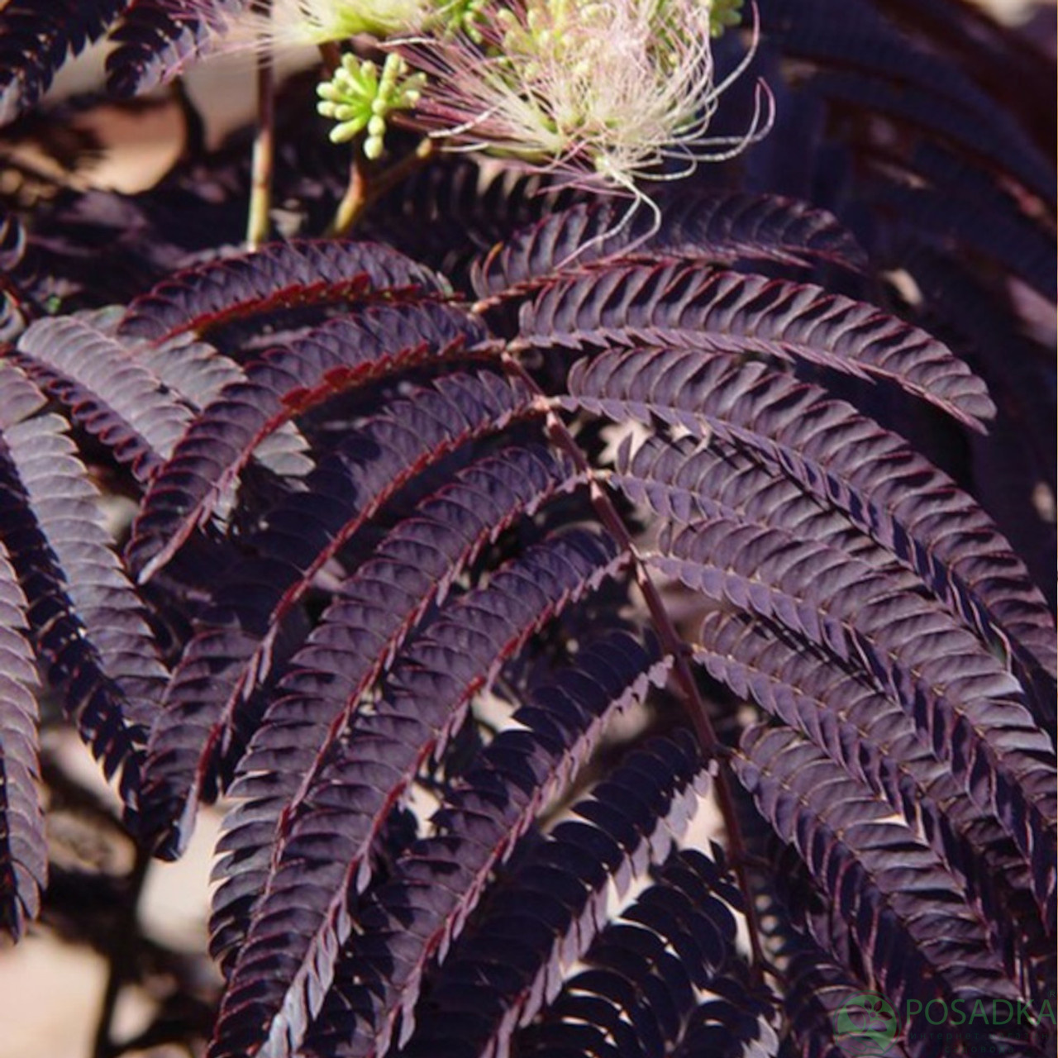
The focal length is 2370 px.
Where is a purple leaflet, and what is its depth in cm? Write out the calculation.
Position in the image: (363, 657)
Opposite edges: (211, 949), (507, 450)
Span in pixels = √((507 - 211)² + (949 - 450)²) = 580 px
Real span ≈ 11.3 cm
Distance = focal length · real span / span in pixels = 2370 · 11.3 / 580 = 46.2 cm
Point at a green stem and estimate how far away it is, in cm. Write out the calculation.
Position in the image: (261, 154)
Opposite edges: (255, 249), (268, 52)
Span in pixels = √((268 - 255)² + (249 - 52)²) = 197 px
Real span ≈ 4.9 cm
Distance = focal length · real span / span in pixels = 2370 · 4.9 / 197 = 58.9 cm
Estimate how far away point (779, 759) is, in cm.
48.2
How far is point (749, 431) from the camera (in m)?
0.490
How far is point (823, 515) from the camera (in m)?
0.485
